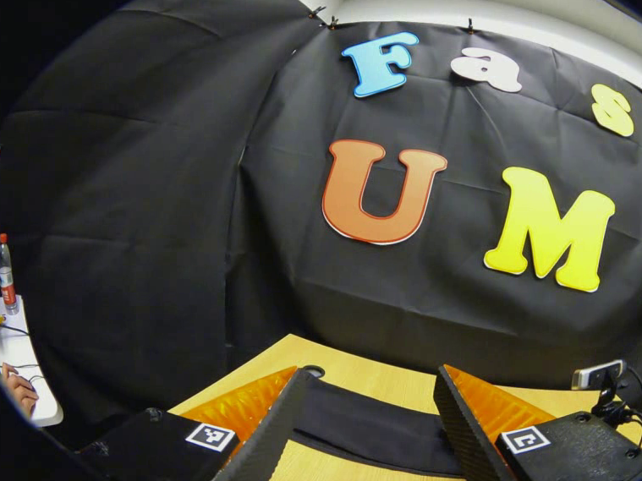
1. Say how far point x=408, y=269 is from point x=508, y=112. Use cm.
Just about 55.9 centimeters.
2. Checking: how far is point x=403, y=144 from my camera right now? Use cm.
64.7 centimeters from the camera.
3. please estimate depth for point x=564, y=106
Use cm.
Somewhere near 42.9 centimeters.
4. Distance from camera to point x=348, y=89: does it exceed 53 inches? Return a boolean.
False
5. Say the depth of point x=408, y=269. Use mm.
I'd estimate 624 millimeters.
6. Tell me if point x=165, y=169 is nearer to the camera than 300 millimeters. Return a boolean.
False
